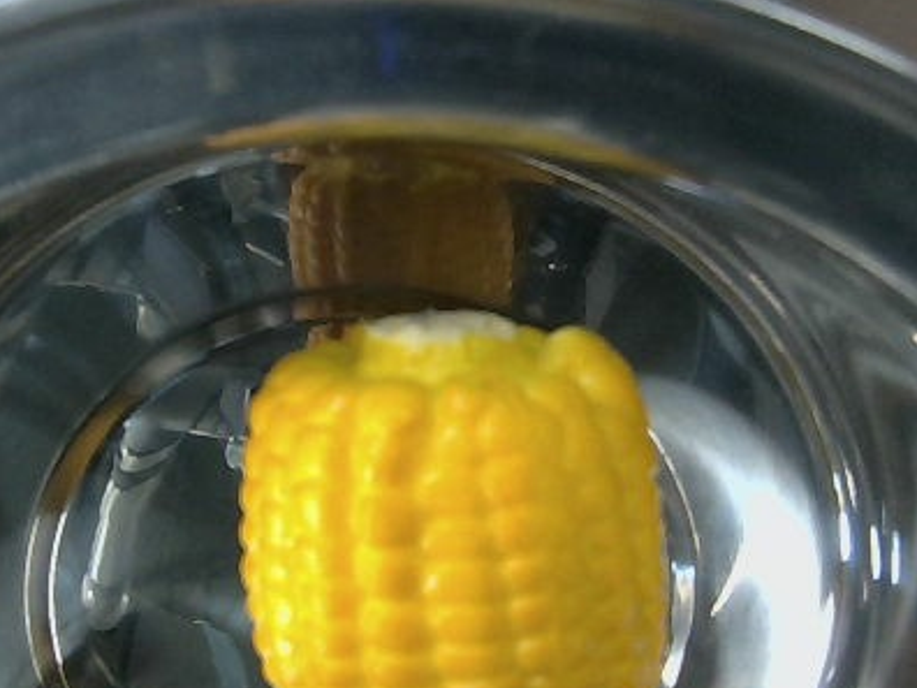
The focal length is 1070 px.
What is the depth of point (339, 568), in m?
0.112
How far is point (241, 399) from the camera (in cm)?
20.9
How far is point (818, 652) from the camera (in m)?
0.207
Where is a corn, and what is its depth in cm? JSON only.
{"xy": [452, 566], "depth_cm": 11.0}
